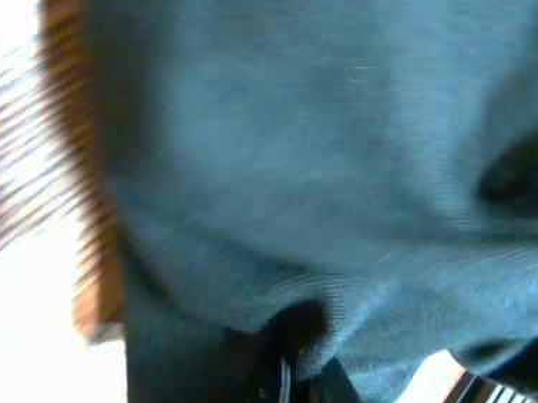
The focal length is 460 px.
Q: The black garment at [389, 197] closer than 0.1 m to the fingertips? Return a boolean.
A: True
